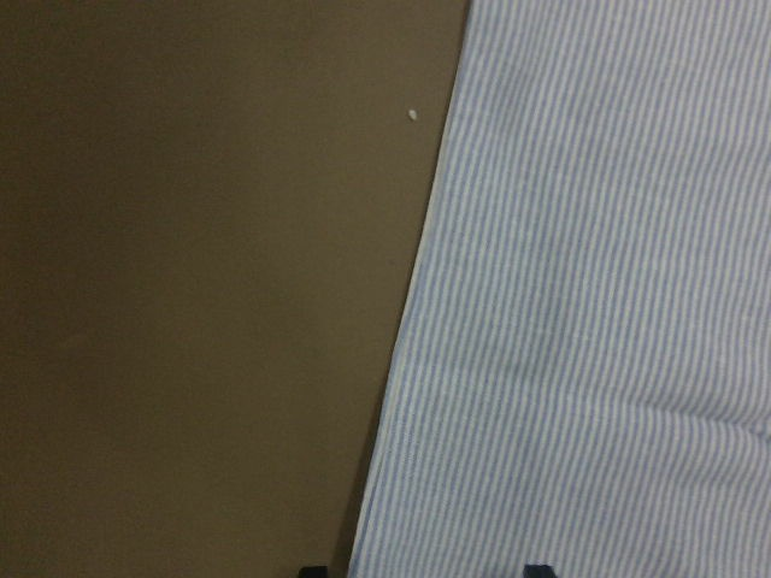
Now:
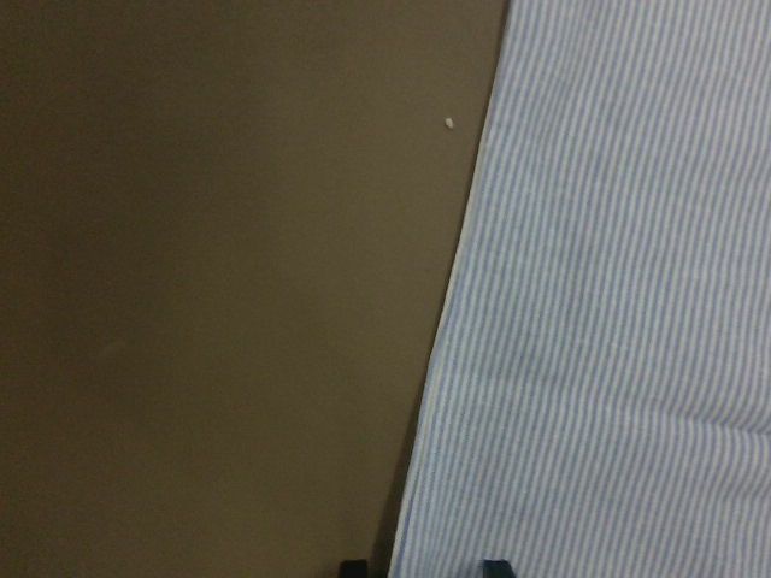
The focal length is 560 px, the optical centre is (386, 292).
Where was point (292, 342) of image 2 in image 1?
[255, 334]
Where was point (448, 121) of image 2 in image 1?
[412, 112]
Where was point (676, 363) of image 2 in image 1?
[636, 352]
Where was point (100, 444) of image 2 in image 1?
[62, 438]
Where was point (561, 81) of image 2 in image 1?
[523, 73]
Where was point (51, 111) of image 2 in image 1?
[11, 102]
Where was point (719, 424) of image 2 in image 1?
[685, 414]
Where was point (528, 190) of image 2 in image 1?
[490, 182]
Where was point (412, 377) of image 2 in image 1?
[376, 368]
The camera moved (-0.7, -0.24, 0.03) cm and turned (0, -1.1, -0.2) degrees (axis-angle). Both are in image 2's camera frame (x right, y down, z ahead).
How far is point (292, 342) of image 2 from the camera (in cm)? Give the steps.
Same point in image 1: (255, 334)
Lens distortion: small
Corrected for the turn = (255, 334) rotated by (0, 1.1, 0.2) degrees = (266, 333)
Parallax in x = 266 - 292 = -26 px
Pixels from centre = 266 - 386 = -120 px
Depth = (focal length × move right - pixels from centre × move ahead) / parallax = (560 × (-0.7) - (-120) × 0.03) / (-26) = (-392 - (-3.6)) / (-26) = -388.4 / (-26) = 14.9 cm
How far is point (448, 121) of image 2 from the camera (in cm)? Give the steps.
Same point in image 1: (412, 112)
Lens distortion: small
Corrected for the turn = (412, 112) rotated by (0, 1.1, 0.2) degrees = (423, 112)
Parallax in x = 423 - 448 = -25 px
Pixels from centre = 423 - 386 = 37 px
Depth = (focal length × move right - pixels from centre × move ahead) / parallax = (560 × (-0.7) - 37 × 0.03) / (-25) = (-392 - 1.11) / (-25) = -393.11 / (-25) = 15.7 cm
